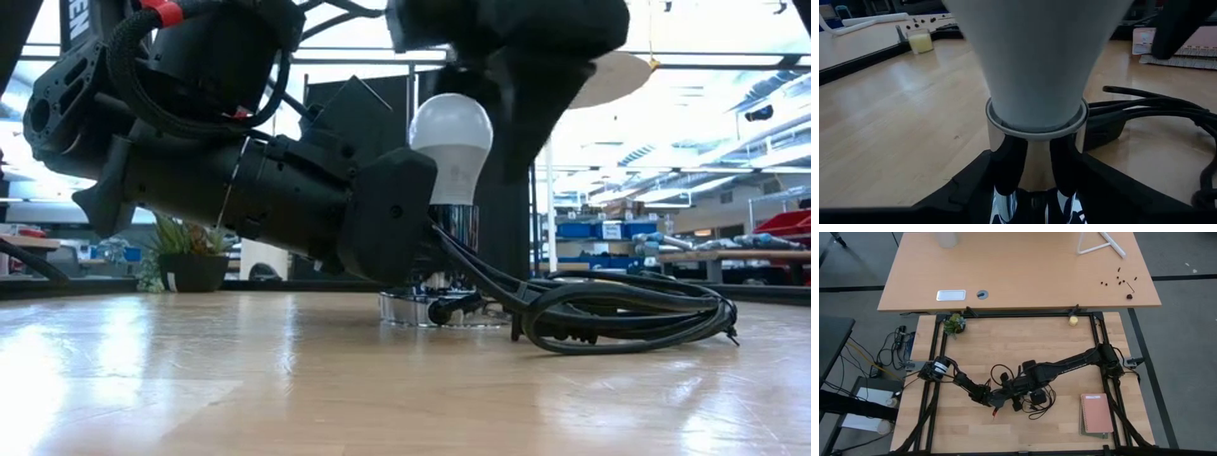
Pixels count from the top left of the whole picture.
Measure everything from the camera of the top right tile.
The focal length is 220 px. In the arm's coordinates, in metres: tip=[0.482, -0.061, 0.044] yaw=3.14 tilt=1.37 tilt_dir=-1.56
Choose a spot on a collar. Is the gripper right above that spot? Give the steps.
Collar: pixel (1036, 124)
Going straight down, the gripper lands at: (1034, 215)
Error right in the image ≈ -0.001 m
Error up in the image ≈ -0.019 m (measured parallel to the ground, though from here the point appears above the landing spot)
Image right, in the arm's axes = (cos(yaw), sin(yaw)) = (cos(3.14), sin(3.14)) = (-1.000, 0.002)
Image up, in the arm's axes = (-sin(yaw), cos(yaw)) = (-0.002, -1.000)
Move = error right × image right + error up × image up = -0.001 × (-1.000, 0.002) + (-0.019) × (-0.002, -1.000) = (0.001, 0.019) m
Target = tip + move = (0.482, -0.061) + (0.001, 0.019) = (0.483, -0.042) m
Length of the move = √(0.001² + 0.019²) = 0.019 m
Lined up (within 0.02 m)? 0.019 < 0.02, so yes
